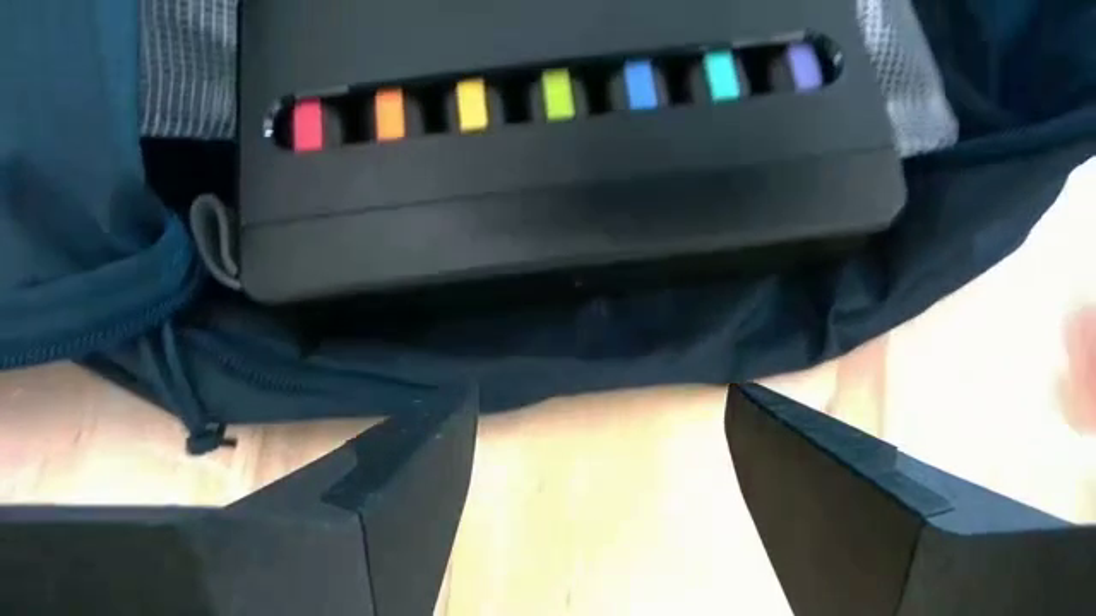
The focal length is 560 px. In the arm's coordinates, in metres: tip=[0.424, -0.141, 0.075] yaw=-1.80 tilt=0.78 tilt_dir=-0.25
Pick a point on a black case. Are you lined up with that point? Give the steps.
Black case: pixel (565, 146)
Spot straight below the gripper: (580, 476)
Error right in the picture ≈ -0.006 m
Error up in the picture ≈ 0.071 m
Picture right, in the arm's axes = (cos(yaw), sin(yaw)) = (cos(-1.80), sin(-1.80)) = (-0.227, -0.974)
Picture up, in the arm's axes = (-sin(yaw), cos(yaw)) = (0.974, -0.227)
Move = error right × picture right + error up × picture up = -0.006 × (-0.227, -0.974) + 0.071 × (0.974, -0.227) = (0.071, -0.010) m
New position = tip + move = (0.424, -0.141) + (0.071, -0.010) = (0.495, -0.151) m
Length of the move = √(0.071² + (-0.010)²) = 0.072 m
Lined up (within 0.02 m)? 0.072 ≥ 0.02, so no
